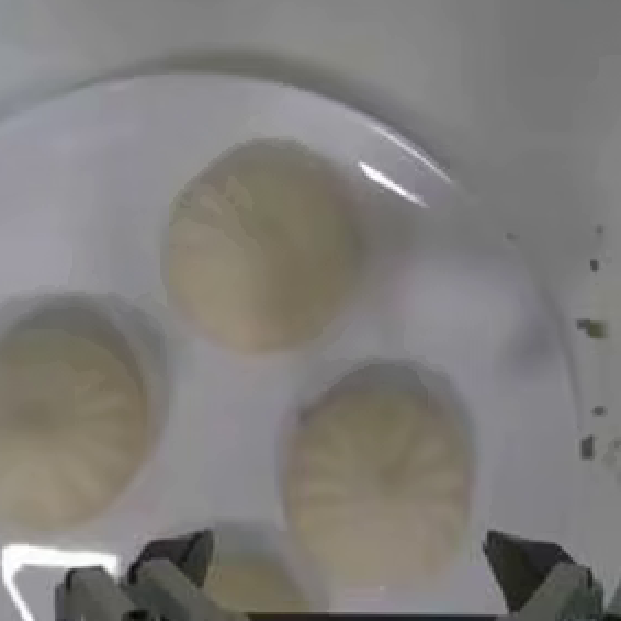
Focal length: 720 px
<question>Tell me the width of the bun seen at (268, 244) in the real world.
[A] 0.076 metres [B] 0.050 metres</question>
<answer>A</answer>
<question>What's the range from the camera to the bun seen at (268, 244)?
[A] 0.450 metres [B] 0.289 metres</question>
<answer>B</answer>
